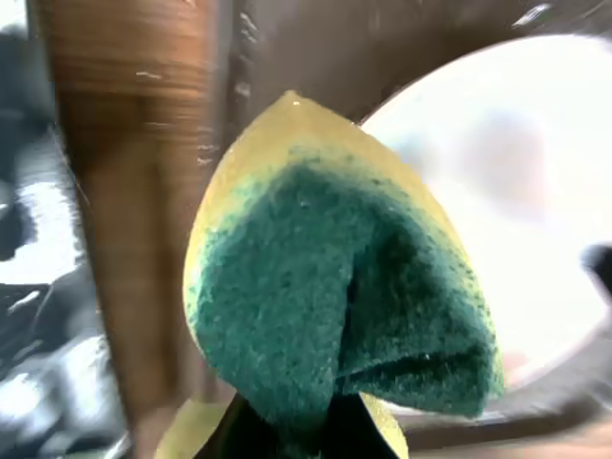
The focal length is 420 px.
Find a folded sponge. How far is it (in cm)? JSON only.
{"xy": [338, 306], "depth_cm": 6.5}
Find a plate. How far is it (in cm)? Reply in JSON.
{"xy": [555, 191], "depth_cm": 19.3}
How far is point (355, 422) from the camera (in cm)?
6.4
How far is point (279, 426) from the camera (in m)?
0.068
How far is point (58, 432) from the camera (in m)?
0.206
